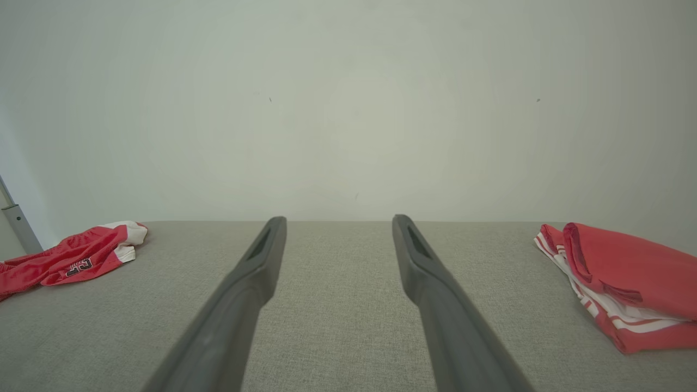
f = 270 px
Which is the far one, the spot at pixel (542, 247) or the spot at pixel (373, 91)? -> The spot at pixel (373, 91).
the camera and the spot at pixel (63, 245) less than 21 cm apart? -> No.
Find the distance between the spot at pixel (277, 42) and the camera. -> About 57.2 cm.
